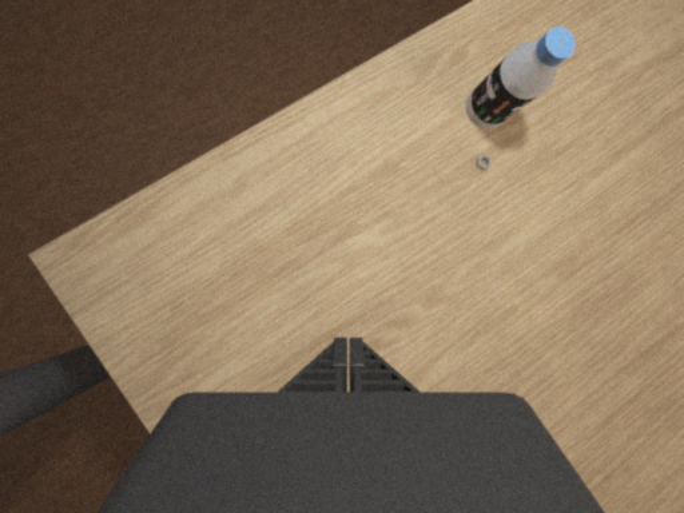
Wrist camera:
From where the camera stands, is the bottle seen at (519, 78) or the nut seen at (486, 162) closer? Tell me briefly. The bottle, I think.
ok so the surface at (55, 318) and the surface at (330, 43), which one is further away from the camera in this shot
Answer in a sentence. It's the surface at (330, 43).
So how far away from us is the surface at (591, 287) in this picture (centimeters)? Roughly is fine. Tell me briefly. 46 cm.
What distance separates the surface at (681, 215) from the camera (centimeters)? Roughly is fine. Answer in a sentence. I'd say 49 cm.
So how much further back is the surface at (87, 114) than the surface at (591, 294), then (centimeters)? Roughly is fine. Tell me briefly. Around 58 cm, I think.
